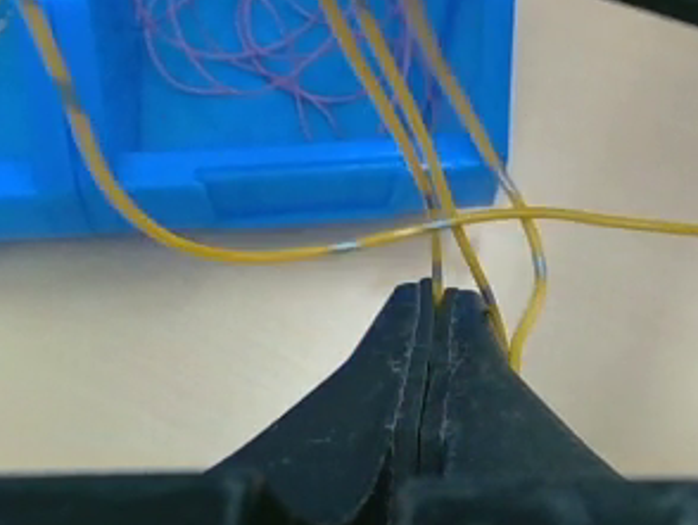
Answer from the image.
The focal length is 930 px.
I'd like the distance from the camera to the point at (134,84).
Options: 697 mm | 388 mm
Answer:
388 mm
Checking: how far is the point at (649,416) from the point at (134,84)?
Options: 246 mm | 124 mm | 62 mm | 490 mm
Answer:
246 mm
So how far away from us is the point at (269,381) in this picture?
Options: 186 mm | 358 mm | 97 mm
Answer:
358 mm
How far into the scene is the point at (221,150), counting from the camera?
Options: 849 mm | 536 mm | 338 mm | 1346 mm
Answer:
338 mm
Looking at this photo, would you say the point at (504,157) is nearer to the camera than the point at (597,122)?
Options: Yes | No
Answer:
Yes
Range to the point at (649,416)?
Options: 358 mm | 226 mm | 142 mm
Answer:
358 mm
